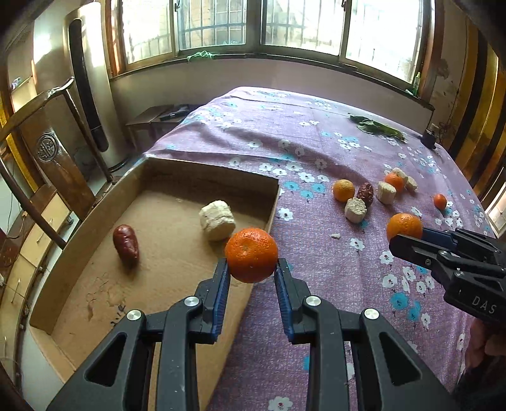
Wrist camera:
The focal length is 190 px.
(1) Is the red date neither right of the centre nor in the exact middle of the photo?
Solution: yes
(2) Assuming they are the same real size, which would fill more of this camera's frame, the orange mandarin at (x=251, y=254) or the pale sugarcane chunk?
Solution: the orange mandarin
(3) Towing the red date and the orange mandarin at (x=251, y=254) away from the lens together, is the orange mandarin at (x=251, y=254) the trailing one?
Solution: yes
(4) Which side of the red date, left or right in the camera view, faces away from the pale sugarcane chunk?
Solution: left
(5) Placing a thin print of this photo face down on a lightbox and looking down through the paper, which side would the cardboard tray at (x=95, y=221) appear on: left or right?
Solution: right
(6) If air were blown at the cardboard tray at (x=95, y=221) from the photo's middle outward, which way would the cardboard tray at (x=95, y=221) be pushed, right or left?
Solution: left
